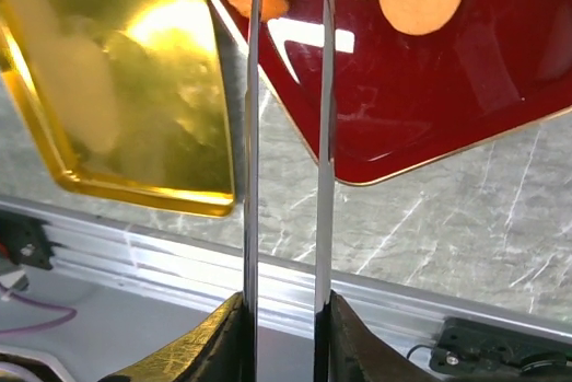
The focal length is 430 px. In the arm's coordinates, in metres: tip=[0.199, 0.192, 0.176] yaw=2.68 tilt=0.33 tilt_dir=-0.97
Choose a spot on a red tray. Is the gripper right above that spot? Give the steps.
Red tray: pixel (521, 55)
Going straight down, the gripper lands at: (371, 113)
Gap right in the image ≈ 0.076 m
Gap up in the image ≈ 0.041 m
Image right, in the arm's axes = (cos(yaw), sin(yaw)) = (cos(2.68), sin(2.68)) = (-0.895, 0.445)
Image up, in the arm's axes = (-sin(yaw), cos(yaw)) = (-0.445, -0.895)
Move = gap right · image right + gap up · image up = 0.076 · (-0.895, 0.445) + 0.041 · (-0.445, -0.895) = (-0.086, -0.003) m
Goal = tip + move = (0.199, 0.192) + (-0.086, -0.003) = (0.113, 0.189) m
Length of the move = √((-0.086)² + (-0.003)²) = 0.086 m
Lined up (within 0.02 m)? 0.086 ≥ 0.02, so no
